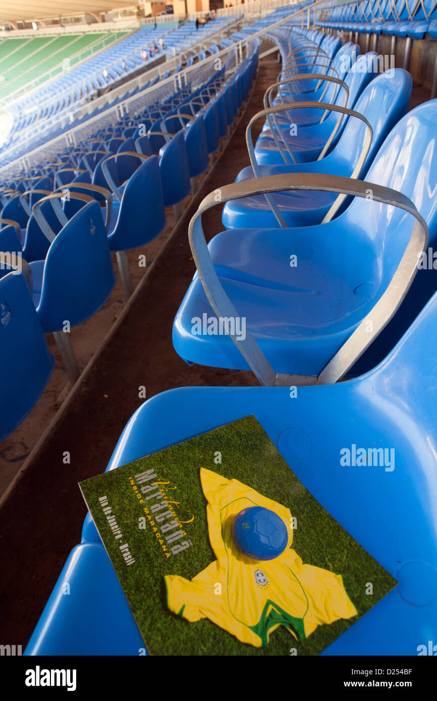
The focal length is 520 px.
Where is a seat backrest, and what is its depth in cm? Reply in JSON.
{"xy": [76, 271], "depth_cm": 152.8}
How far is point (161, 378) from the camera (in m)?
1.71
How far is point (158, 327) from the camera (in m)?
1.99
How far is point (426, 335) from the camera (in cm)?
71.9
